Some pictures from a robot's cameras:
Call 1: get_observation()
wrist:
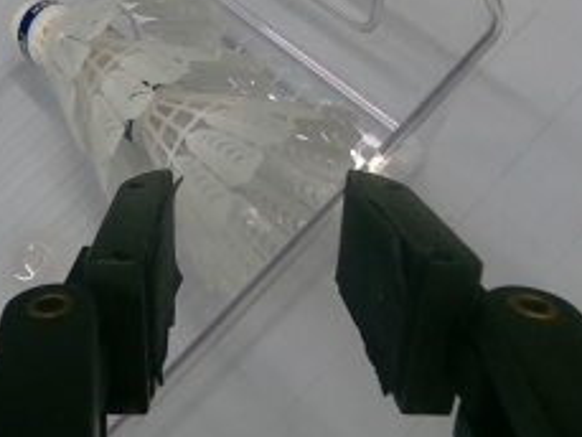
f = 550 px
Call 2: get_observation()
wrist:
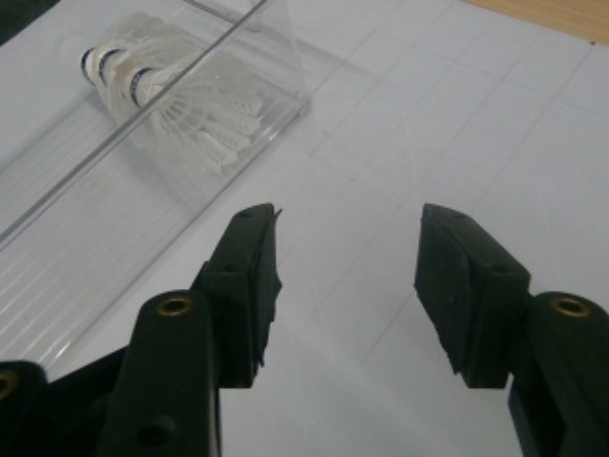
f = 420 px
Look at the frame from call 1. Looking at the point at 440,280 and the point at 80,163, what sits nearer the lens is the point at 440,280.
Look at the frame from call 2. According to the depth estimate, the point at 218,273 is 7.6 centimetres from the camera.
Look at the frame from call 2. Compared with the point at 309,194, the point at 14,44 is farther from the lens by 12.7 centimetres.
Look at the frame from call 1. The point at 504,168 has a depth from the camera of 20.1 centimetres.
